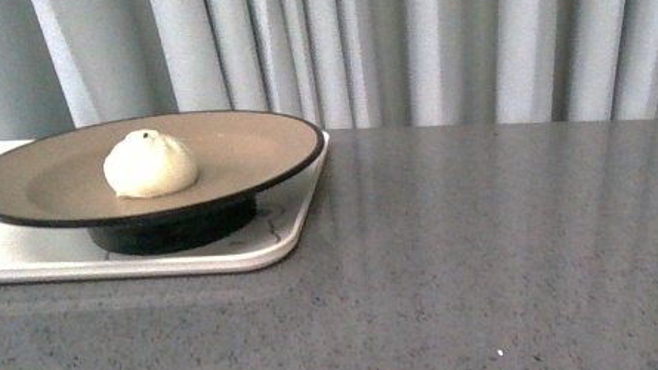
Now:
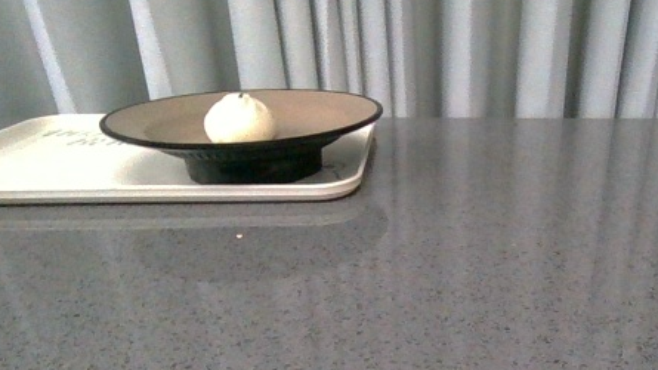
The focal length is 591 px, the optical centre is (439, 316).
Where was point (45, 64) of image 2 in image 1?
out of view
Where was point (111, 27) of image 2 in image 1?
[18, 34]
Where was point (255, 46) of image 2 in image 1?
[186, 53]
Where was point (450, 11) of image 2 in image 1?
[413, 1]
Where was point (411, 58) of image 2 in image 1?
[371, 59]
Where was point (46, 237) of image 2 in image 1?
out of view
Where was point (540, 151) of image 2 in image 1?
[523, 173]
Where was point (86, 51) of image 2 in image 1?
out of view
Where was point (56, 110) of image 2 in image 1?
out of view
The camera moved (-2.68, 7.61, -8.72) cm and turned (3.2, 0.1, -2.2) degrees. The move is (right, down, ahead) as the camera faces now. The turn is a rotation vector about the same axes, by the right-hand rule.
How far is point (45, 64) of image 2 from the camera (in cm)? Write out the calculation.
Match in image 1: out of view, so can't triangulate
Estimated depth ≈ 69.0 cm
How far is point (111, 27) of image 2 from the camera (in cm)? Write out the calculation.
Match in image 1: (18, 34)
Lens distortion: small
With the camera's turn undone = (18, 34) rotated by (-3.2, -0.1, 2.2) degrees = (37, 58)
Parallax in x = 37 - 111 = -74 px
Pixels from centre = 37 - 439 = -402 px
Depth = (focal length × move right - pixels from centre × move ahead) / parallax = (591 × (-2.68) - (-402) × (-8.72)) / (-74) = (-1583.88 - 3505.44) / (-74) = -5089.32 / (-74) = 68.8 cm
